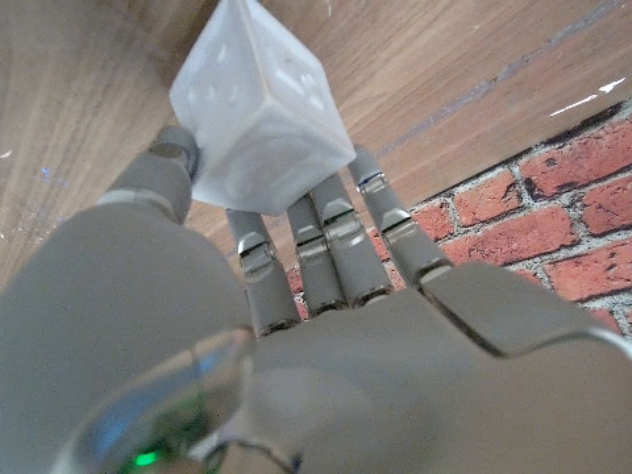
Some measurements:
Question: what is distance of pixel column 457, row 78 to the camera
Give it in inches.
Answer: 9.0

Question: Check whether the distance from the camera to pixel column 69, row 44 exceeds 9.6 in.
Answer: No.

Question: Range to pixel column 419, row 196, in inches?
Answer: 19.8

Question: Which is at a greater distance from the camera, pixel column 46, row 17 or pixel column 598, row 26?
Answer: pixel column 598, row 26

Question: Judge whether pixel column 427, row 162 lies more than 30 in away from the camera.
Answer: No.

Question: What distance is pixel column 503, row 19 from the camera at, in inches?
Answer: 7.5

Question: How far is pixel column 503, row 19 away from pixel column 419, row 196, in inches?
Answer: 12.7

